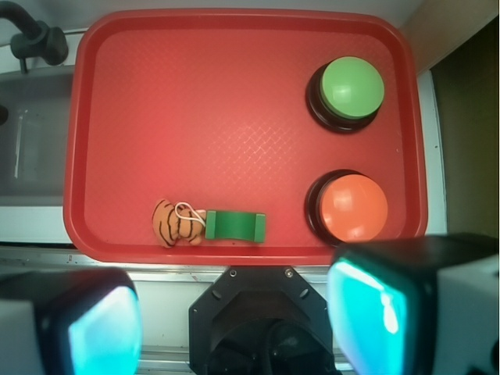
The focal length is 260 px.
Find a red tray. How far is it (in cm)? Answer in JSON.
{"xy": [196, 101], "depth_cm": 30.4}
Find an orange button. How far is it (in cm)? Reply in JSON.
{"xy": [353, 207], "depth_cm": 26.0}
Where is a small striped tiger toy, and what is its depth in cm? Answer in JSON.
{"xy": [173, 222], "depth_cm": 27.3}
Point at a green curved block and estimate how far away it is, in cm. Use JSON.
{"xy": [234, 226], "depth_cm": 26.9}
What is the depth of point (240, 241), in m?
0.289
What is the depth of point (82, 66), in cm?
29.2
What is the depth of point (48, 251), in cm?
29.1
